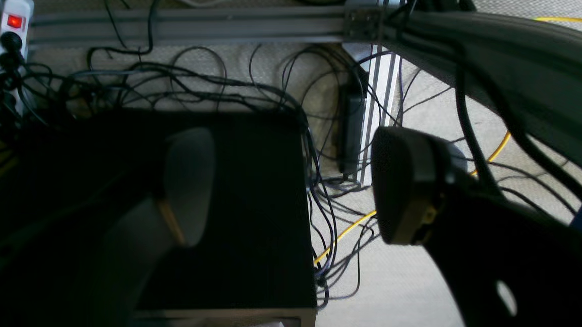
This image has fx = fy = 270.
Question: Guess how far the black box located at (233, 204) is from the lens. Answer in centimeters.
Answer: About 35.8 centimeters from the camera.

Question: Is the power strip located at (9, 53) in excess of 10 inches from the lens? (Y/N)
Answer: Y.

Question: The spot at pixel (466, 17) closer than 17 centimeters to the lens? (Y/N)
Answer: N.

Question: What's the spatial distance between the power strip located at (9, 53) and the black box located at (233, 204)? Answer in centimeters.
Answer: That's roughly 53.2 centimeters.

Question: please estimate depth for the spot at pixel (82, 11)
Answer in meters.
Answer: Close to 0.529 meters.

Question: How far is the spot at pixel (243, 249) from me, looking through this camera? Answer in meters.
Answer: The camera is 0.297 meters from the spot at pixel (243, 249).

